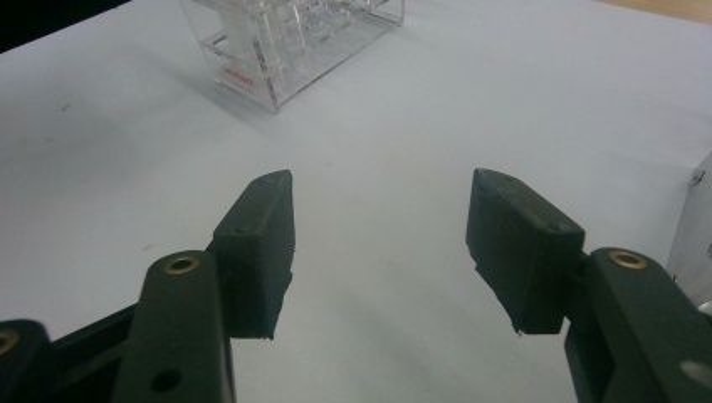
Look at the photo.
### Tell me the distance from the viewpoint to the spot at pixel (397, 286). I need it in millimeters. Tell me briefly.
From where the picture was taken, the spot at pixel (397, 286) is about 174 mm away.

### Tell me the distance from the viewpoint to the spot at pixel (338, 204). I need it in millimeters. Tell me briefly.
From where the picture was taken, the spot at pixel (338, 204) is about 208 mm away.

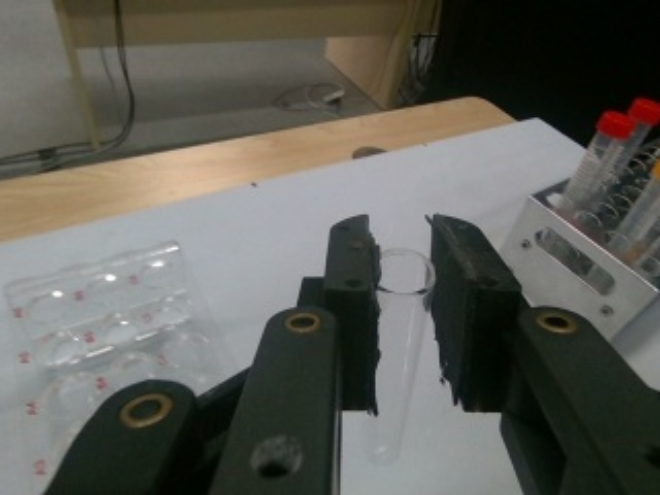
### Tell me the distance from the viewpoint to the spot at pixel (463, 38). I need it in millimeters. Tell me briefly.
From where the picture was taken, the spot at pixel (463, 38) is about 1367 mm away.

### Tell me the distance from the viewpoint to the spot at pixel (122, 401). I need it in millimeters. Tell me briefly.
From where the picture was taken, the spot at pixel (122, 401) is about 62 mm away.

